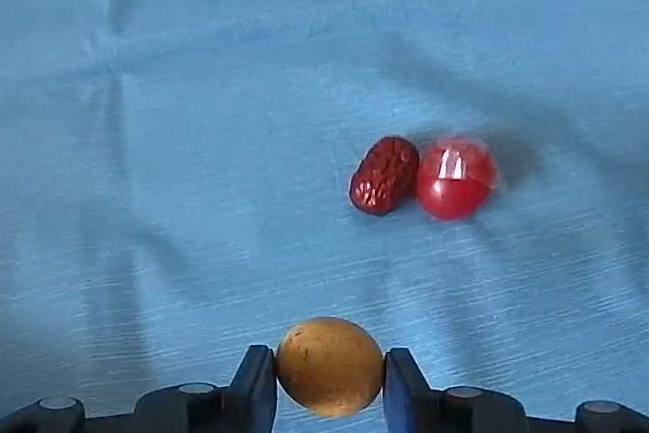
In a nearest-first ordering of the red round fruit at column 456, row 181 and the tan round fruit at column 332, row 366 by distance from the camera, would placing the tan round fruit at column 332, row 366 second be correct or wrong? Wrong.
A scanner reads this picture one horizontal line at a time, beginning with the top line. Which of the tan round fruit at column 332, row 366 or the red round fruit at column 456, row 181 does it reach first? The red round fruit.
Suppose the blue cloth at column 96, row 168 moved straight down the image without any sideways drift. Would it end up in the left half of the frame? Yes.
With a dark bar growing down from the image's top, would the tan round fruit at column 332, row 366 stay uncovered longer than the wrinkled red date at column 383, row 177? Yes.
Suppose the image were accidentally flipped left-to-right. On which side of centre would the red round fruit at column 456, row 181 then be, left or right? Left.
If someone wrongly assumed the tan round fruit at column 332, row 366 and the red round fruit at column 456, row 181 were equally far from the camera, would they underestimate or overestimate how big the red round fruit at column 456, row 181 is compared with the tan round fruit at column 332, row 366? Underestimate.
